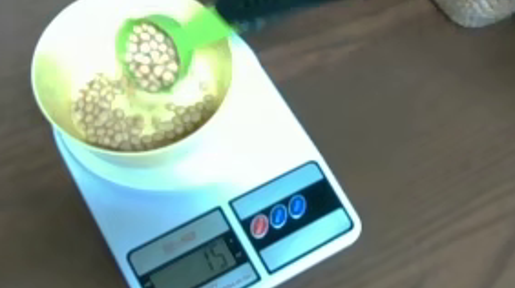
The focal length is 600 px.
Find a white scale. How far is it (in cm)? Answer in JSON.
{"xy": [223, 221], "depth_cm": 38.4}
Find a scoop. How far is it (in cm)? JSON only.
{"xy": [174, 28], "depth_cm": 35.8}
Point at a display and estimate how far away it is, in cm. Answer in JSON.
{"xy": [207, 261], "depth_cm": 37.5}
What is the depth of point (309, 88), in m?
0.453
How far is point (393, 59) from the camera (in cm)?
47.2
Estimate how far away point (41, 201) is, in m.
0.398
